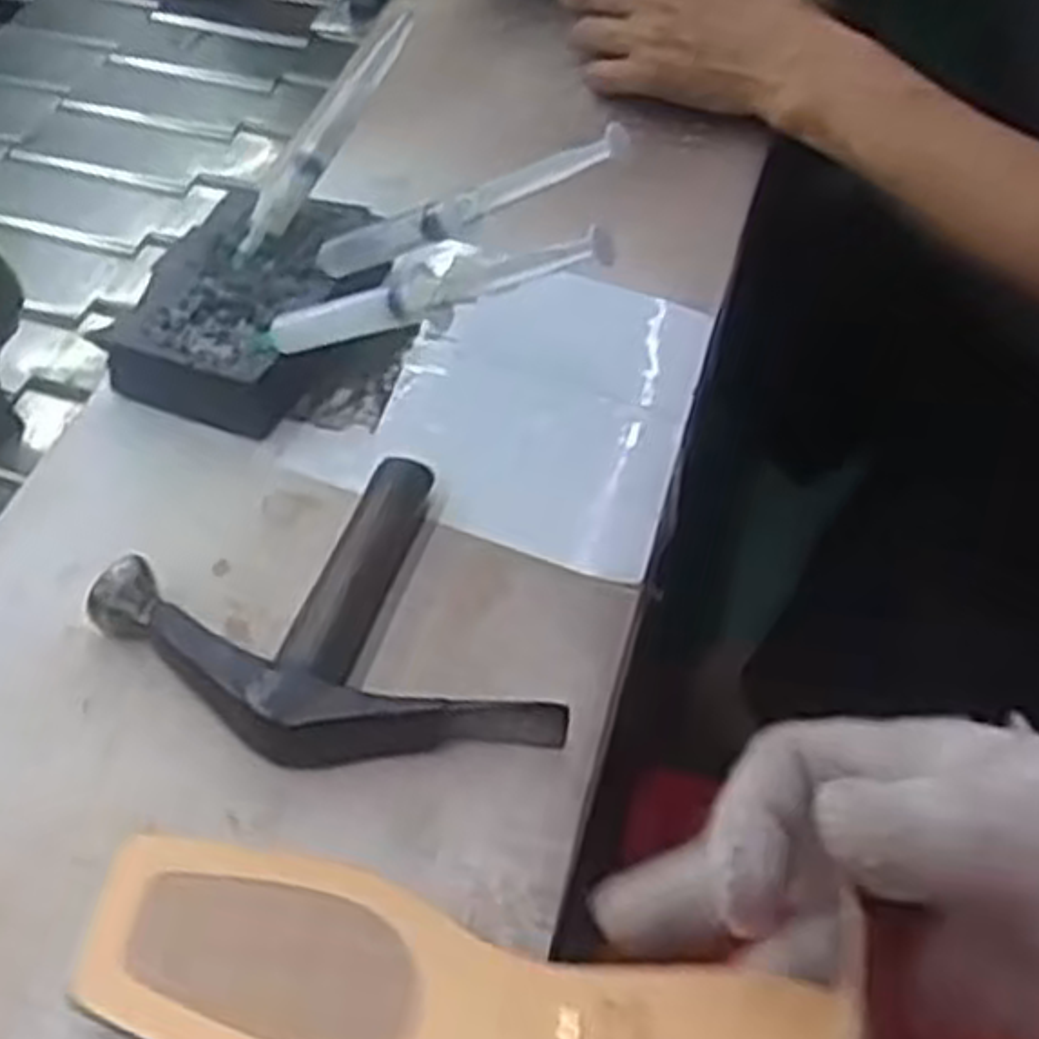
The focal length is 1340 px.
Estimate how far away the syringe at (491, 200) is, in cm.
53.6
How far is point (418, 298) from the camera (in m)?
0.505
